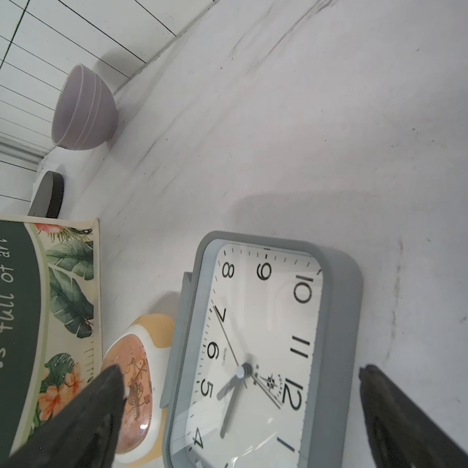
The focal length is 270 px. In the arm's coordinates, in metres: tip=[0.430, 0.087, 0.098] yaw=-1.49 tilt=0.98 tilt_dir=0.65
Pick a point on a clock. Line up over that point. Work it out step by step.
Clock: at (263, 351)
Going straight down, the gripper lands at: (312, 362)
Offset right in the picture ≈ -0.029 m
Offset up in the picture ≈ 0.002 m
Picture right, in the arm's axes = (cos(yaw), sin(yaw)) = (cos(-1.49), sin(-1.49)) = (0.081, -0.997)
Picture up, in the arm's axes = (-sin(yaw), cos(yaw)) = (0.997, 0.081)
Move = offset right * picture right + offset up * picture up = -0.029 * (0.081, -0.997) + 0.002 * (0.997, 0.081) = (0.000, 0.029) m
New position = tip + move = (0.430, 0.087) + (0.000, 0.029) = (0.430, 0.116) m
Length of the move = sqrt(0.000^2 + 0.029^2) = 0.029 m
Lined up before moving (within 0.02 m)? 0.029 >= 0.02, so no
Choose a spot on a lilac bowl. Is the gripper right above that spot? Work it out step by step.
Lilac bowl: at (83, 107)
Going straight down, the gripper lands at: (312, 362)
Offset right in the picture ≈ -0.289 m
Offset up in the picture ≈ 0.264 m
Picture right, in the arm's axes = (cos(yaw), sin(yaw)) = (cos(-1.49), sin(-1.49)) = (0.081, -0.997)
Picture up, in the arm's axes = (-sin(yaw), cos(yaw)) = (0.997, 0.081)
Move = offset right * picture right + offset up * picture up = -0.289 * (0.081, -0.997) + 0.264 * (0.997, 0.081) = (0.240, 0.310) m
New position = tip + move = (0.430, 0.087) + (0.240, 0.310) = (0.670, 0.397) m
Length of the move = sqrt(0.240^2 + 0.310^2) = 0.392 m
Lined up (within 0.02 m)? 0.392 >= 0.02, so no
